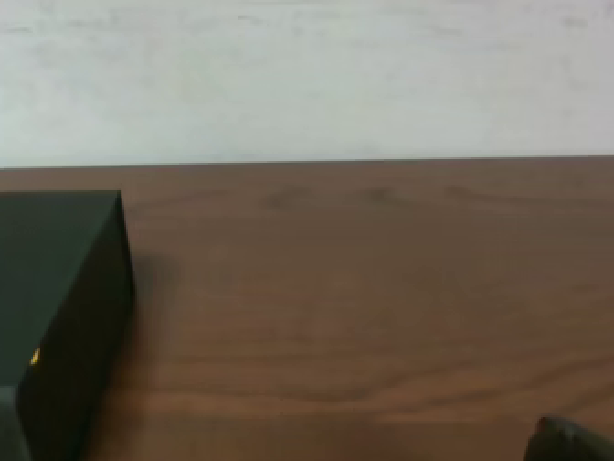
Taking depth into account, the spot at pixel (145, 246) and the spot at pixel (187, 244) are 3.5 centimetres apart.
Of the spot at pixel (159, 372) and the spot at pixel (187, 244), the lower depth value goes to the spot at pixel (159, 372).
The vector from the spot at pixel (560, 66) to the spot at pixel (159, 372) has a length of 47.7 centimetres.
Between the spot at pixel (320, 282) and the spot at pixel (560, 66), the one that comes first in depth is the spot at pixel (320, 282).
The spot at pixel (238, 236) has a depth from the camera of 48.7 centimetres.
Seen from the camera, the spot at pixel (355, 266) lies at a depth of 45.2 centimetres.
